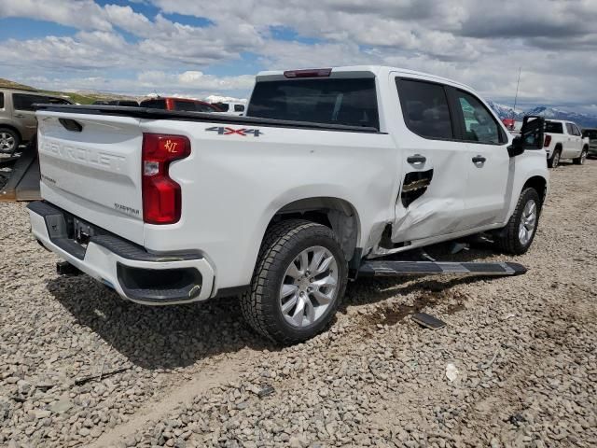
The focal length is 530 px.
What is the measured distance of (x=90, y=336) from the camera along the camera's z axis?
358 centimetres

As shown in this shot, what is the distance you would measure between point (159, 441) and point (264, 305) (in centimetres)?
99

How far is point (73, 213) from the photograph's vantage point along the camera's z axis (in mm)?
3494

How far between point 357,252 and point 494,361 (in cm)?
120

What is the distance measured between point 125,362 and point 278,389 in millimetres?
988

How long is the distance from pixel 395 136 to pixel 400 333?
57.8 inches

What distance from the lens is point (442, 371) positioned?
11.1ft

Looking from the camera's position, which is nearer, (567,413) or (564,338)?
(567,413)

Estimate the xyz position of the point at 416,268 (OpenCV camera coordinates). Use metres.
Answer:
(1.00, 0.38, 4.46)

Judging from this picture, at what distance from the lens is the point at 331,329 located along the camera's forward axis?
154 inches

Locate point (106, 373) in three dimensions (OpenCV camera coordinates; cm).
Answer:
(-115, 90, 315)

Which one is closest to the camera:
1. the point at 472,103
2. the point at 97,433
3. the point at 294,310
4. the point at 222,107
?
the point at 97,433

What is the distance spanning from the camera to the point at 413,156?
4.07 m

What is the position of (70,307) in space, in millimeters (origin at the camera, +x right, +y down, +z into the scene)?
(-1736, 635, 4004)

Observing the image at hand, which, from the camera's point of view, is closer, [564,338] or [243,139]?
[243,139]

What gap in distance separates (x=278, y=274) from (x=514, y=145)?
3.33 meters

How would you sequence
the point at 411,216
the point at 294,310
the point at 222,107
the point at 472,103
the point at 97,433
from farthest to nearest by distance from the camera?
the point at 222,107
the point at 472,103
the point at 411,216
the point at 294,310
the point at 97,433

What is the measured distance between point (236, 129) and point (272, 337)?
1373 mm

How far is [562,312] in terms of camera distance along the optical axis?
448 cm

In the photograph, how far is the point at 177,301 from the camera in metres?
2.85

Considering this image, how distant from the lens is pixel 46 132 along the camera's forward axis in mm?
3734

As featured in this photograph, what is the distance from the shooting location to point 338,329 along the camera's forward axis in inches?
154

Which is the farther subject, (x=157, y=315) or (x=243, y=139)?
(x=157, y=315)
